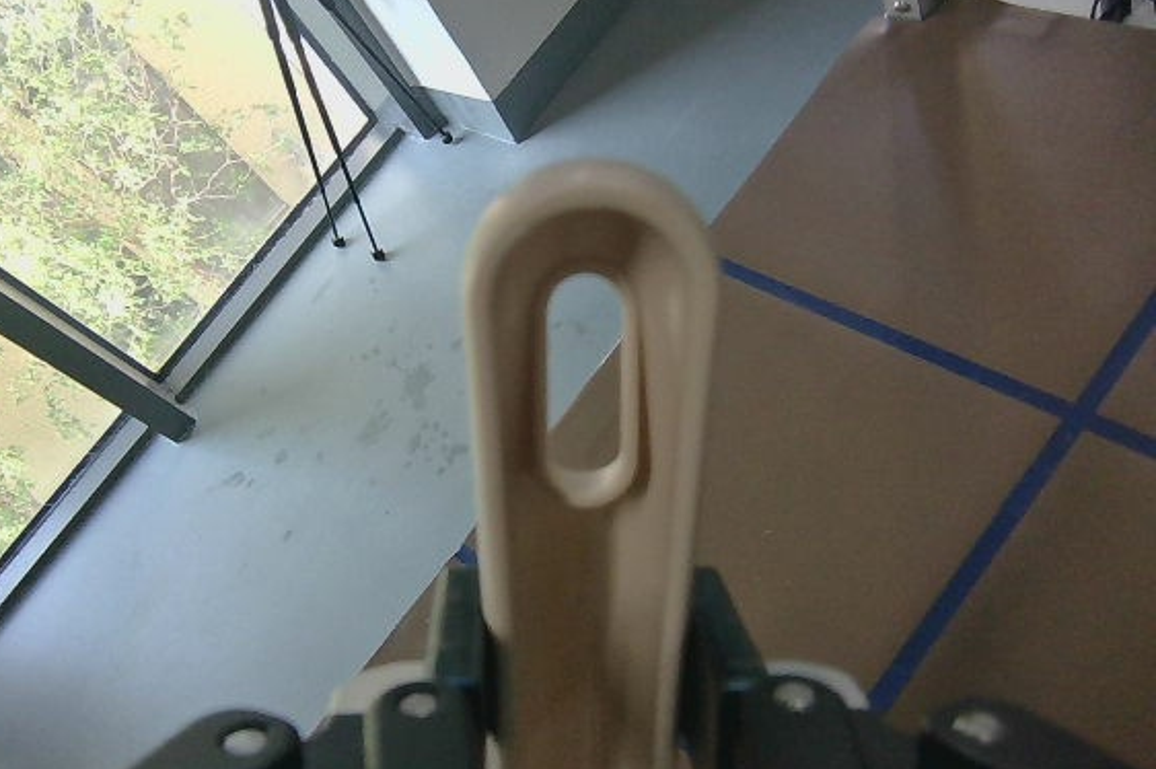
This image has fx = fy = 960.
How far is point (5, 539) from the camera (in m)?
1.973
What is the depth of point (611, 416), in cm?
55.0
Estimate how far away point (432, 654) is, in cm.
12.4
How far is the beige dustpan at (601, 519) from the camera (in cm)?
12.7
